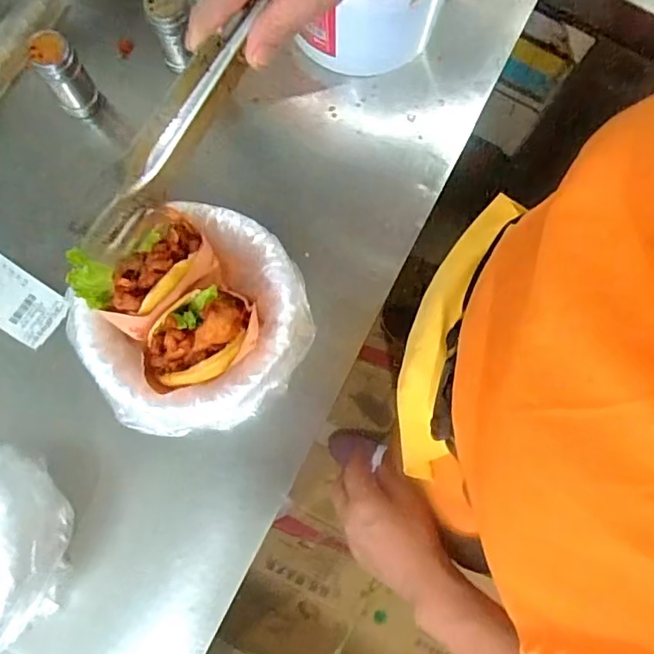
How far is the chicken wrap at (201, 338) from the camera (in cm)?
44.1
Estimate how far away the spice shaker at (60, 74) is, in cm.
53.8
